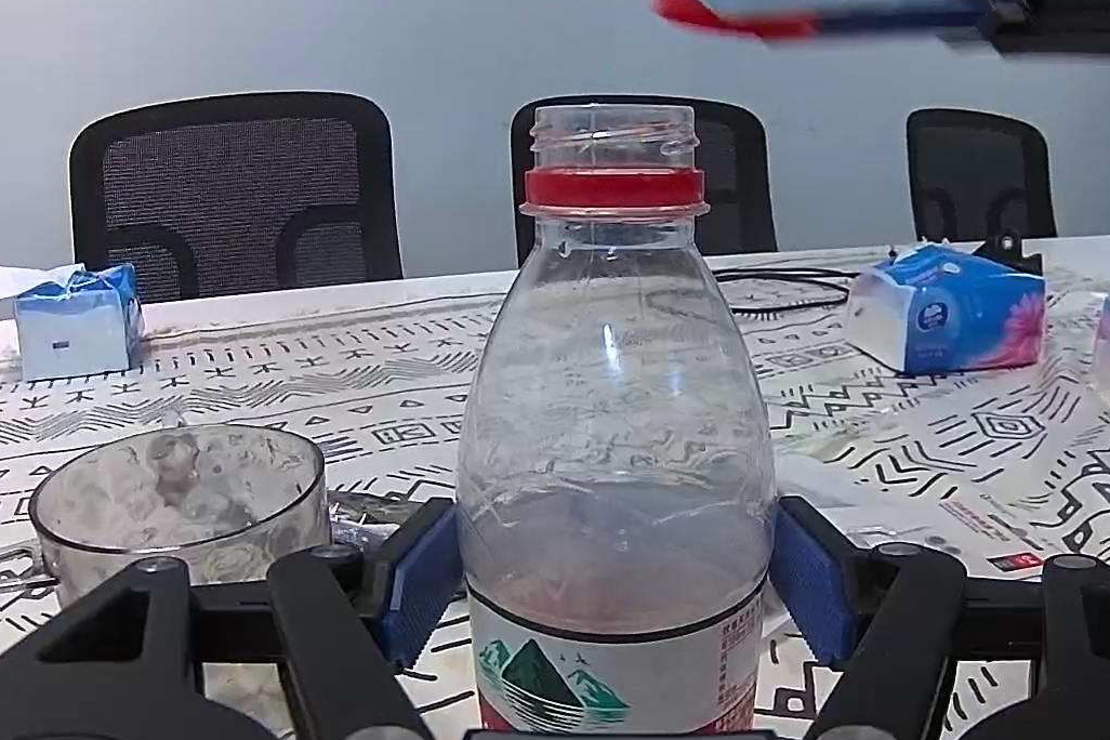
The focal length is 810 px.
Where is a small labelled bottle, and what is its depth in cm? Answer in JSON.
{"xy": [618, 499], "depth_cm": 12.3}
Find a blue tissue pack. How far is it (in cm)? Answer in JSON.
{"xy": [937, 308], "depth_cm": 58.4}
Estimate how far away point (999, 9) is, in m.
0.123
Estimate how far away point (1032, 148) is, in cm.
152.8
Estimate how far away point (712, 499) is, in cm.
12.6
